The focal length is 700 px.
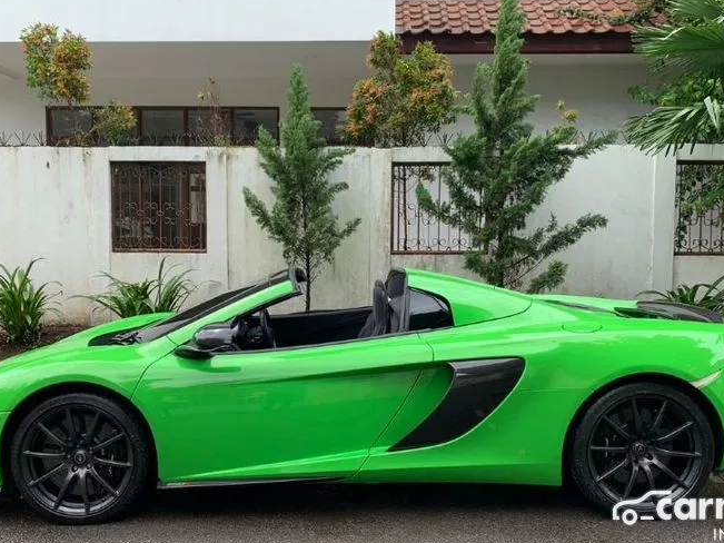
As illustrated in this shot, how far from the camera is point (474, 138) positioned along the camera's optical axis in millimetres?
6582

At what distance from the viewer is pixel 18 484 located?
136 inches

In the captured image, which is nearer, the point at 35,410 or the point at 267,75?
the point at 35,410

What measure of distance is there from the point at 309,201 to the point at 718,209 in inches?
175

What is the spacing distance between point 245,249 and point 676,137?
4435mm

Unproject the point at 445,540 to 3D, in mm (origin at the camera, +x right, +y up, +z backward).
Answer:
(402, -1298, -3404)

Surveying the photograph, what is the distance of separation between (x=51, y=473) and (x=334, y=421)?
1433 mm

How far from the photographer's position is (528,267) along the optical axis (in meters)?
7.28

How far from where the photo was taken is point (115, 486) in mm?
3520

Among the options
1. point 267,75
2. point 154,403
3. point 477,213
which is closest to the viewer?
point 154,403

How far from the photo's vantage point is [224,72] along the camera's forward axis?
10.5m

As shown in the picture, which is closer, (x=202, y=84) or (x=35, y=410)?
(x=35, y=410)

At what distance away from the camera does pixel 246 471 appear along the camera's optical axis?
11.3 feet

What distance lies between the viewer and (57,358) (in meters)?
3.57

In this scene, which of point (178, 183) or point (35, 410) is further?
point (178, 183)

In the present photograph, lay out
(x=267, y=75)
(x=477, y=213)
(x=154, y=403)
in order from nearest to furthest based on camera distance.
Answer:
(x=154, y=403) < (x=477, y=213) < (x=267, y=75)

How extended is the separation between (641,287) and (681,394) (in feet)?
14.7

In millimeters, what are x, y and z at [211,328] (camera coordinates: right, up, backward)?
(-742, -283, -3463)

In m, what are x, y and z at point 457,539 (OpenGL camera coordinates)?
(0.46, -1.30, -3.42)

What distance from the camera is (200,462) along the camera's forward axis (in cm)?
344

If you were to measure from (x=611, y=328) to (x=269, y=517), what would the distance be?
2.02 m

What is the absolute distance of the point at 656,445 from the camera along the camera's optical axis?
3565 millimetres

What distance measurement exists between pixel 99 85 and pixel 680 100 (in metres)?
8.20
